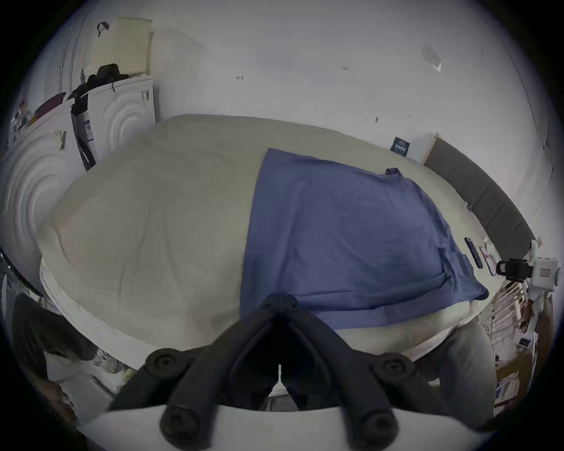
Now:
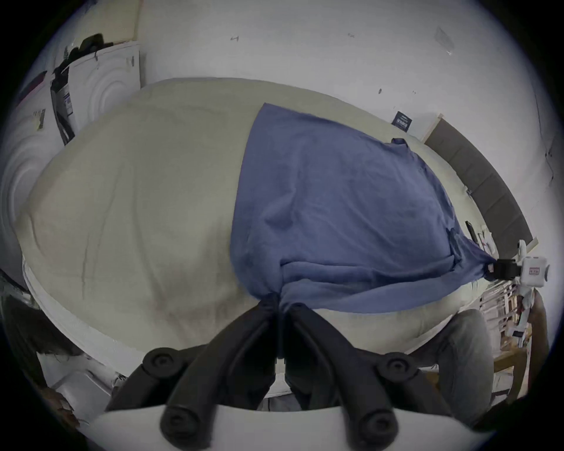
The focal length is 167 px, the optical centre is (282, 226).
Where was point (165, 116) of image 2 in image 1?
[183, 159]
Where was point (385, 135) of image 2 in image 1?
[380, 165]
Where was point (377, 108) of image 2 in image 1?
[375, 136]
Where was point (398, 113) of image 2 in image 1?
[396, 138]
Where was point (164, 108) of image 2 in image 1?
[180, 150]
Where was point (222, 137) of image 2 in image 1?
[233, 183]
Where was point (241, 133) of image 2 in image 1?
[249, 180]
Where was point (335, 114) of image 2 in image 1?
[333, 152]
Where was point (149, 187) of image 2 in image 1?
[176, 226]
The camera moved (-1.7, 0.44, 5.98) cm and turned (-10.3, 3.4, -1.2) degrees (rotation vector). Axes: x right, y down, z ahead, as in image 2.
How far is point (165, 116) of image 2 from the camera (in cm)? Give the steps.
Same point in image 1: (183, 159)
Lens distortion: too large to triangulate
Depth ≈ 28.3 cm
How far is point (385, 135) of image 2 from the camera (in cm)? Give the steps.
Same point in image 1: (380, 165)
Lens distortion: too large to triangulate
Depth ≈ 55.0 cm
